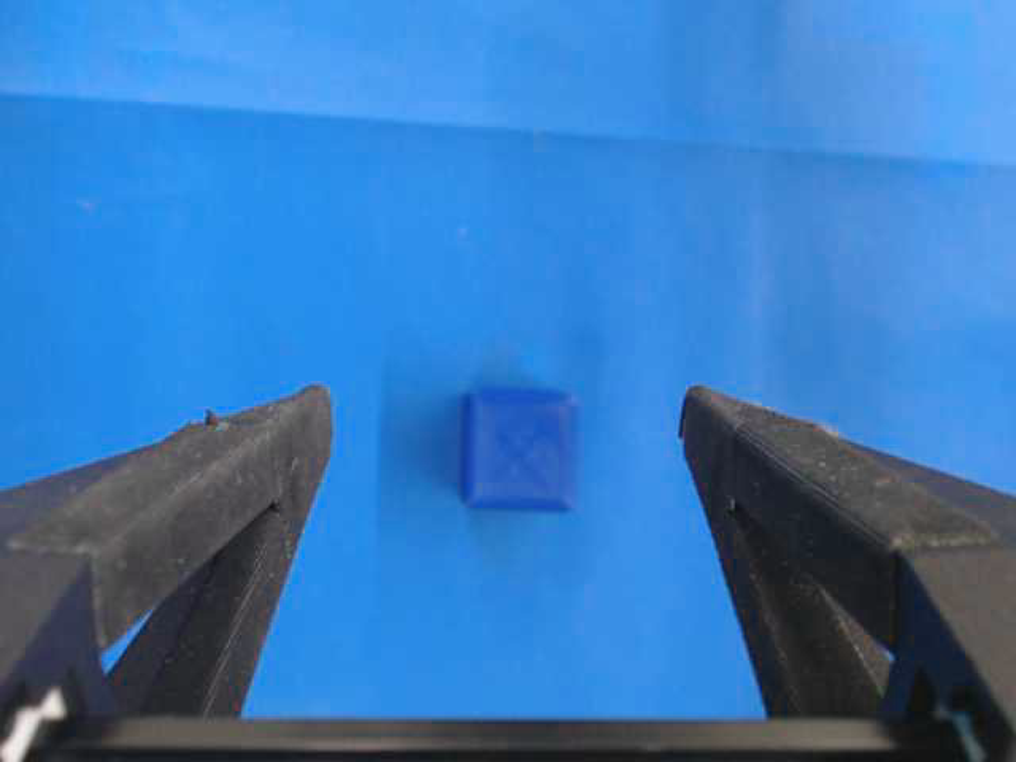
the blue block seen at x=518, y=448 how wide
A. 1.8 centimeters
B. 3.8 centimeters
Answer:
B. 3.8 centimeters
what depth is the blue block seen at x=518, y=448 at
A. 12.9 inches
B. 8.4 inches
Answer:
A. 12.9 inches
